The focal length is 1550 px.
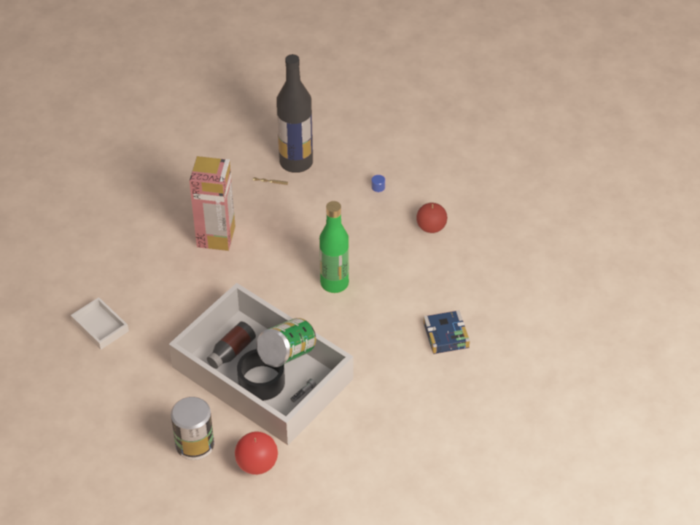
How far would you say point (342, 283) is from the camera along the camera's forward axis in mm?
3182

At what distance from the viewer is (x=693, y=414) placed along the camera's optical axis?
299.7 centimetres

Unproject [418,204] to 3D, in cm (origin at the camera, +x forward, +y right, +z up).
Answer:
(336.3, 14.8, 12.6)

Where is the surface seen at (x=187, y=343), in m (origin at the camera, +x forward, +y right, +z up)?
(3.055, -0.322, -0.160)

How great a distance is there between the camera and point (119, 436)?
116.76 inches

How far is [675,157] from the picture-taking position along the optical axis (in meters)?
3.456

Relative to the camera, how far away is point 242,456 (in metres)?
2.863

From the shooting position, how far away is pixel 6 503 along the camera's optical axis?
2.868 m

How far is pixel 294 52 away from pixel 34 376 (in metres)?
1.081

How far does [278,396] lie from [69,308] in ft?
1.607

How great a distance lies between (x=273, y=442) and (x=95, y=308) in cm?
53.2

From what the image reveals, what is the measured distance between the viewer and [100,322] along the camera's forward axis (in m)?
3.145

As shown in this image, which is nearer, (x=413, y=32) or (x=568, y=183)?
(x=568, y=183)

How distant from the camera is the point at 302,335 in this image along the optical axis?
298.2 centimetres

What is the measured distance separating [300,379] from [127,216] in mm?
581

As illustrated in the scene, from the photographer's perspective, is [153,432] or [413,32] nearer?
[153,432]

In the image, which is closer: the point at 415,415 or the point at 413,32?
the point at 415,415
